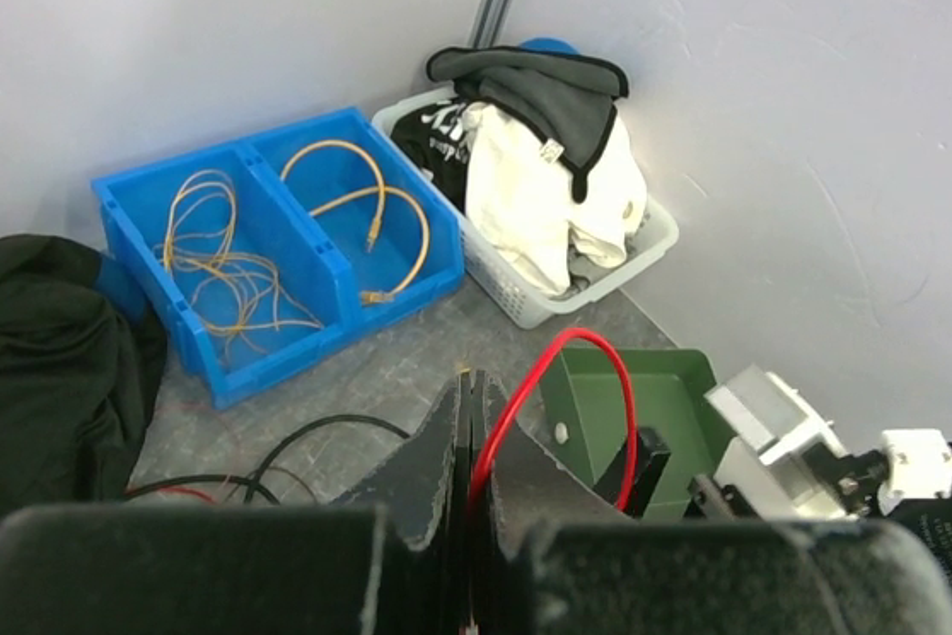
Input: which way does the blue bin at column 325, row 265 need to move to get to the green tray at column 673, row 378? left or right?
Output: Right
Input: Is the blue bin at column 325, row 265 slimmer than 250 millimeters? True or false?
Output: False
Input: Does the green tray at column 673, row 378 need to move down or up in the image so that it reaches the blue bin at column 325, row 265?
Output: Up
